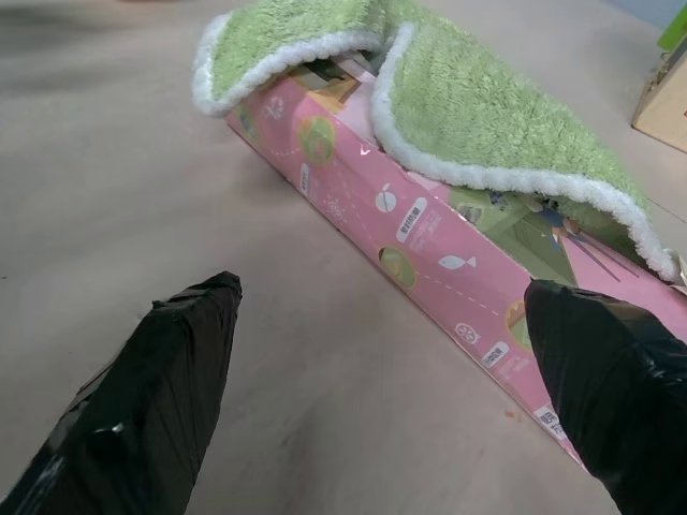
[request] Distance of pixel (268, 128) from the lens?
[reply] around 21.5 centimeters
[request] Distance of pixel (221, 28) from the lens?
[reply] around 19.8 centimeters
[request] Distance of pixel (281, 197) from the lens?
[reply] around 23.0 centimeters
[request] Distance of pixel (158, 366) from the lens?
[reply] around 6.3 centimeters
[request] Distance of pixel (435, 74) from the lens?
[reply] around 18.6 centimeters
